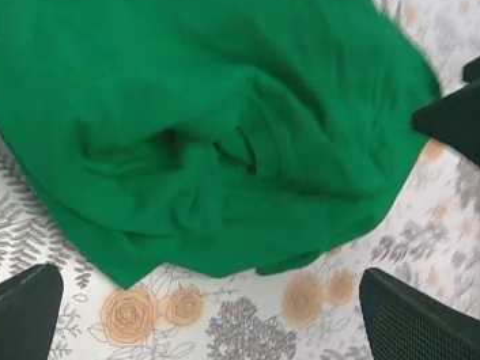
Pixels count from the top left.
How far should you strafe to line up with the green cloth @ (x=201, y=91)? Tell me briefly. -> About 5 mm left.
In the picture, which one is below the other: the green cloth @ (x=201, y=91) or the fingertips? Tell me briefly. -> The fingertips appear below the green cloth @ (x=201, y=91) in the picture.
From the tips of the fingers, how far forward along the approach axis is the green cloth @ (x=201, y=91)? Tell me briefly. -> That'd be 159 mm.
